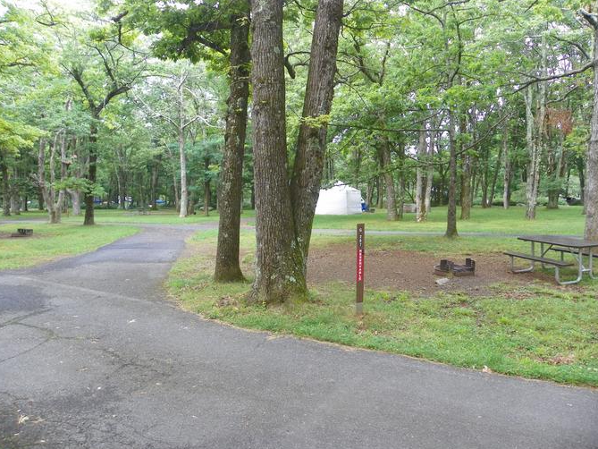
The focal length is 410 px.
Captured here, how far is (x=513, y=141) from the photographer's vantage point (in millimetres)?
37293

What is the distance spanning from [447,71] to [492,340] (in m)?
10.3

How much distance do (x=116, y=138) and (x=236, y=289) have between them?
25141 millimetres

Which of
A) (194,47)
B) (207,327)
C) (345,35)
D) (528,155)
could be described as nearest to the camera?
(207,327)

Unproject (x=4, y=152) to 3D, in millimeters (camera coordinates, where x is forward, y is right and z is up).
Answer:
(31440, -22524, 5514)

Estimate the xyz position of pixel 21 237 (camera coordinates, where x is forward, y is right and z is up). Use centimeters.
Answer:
(1649, -1115, -52)

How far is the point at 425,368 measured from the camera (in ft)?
13.1

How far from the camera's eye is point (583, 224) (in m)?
19.0

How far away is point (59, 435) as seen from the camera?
9.42ft

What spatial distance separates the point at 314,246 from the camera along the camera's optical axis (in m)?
13.8

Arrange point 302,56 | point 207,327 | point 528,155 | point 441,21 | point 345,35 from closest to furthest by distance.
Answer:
point 207,327 < point 441,21 < point 345,35 < point 302,56 < point 528,155

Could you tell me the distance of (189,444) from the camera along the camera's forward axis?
274 centimetres

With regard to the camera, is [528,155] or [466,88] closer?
[466,88]

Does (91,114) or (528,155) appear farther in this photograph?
(528,155)

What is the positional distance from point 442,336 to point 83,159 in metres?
38.0

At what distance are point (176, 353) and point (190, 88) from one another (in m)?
30.6

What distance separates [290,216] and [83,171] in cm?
2492

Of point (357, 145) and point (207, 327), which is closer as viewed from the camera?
point (207, 327)

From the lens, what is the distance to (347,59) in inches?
698

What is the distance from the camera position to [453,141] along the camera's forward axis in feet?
44.4

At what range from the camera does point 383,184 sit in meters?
45.4

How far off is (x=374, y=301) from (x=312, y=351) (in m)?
2.39

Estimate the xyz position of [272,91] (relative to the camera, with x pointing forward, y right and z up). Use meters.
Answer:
(5.90, -0.39, 1.92)
